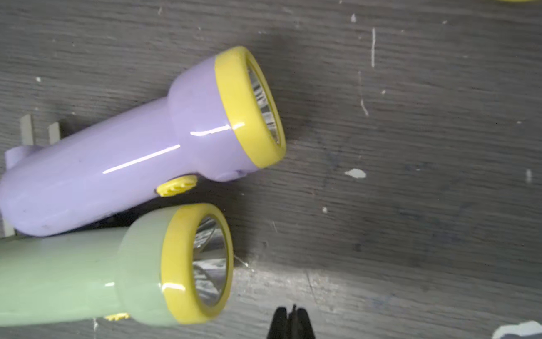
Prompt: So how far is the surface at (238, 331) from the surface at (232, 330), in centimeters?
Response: 0.3cm

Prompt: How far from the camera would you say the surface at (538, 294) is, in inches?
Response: 4.8in

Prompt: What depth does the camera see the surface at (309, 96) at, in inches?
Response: 5.2in

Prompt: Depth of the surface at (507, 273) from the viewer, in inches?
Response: 4.9in

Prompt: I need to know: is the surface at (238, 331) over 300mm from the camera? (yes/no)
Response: no

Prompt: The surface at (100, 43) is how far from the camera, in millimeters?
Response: 147mm

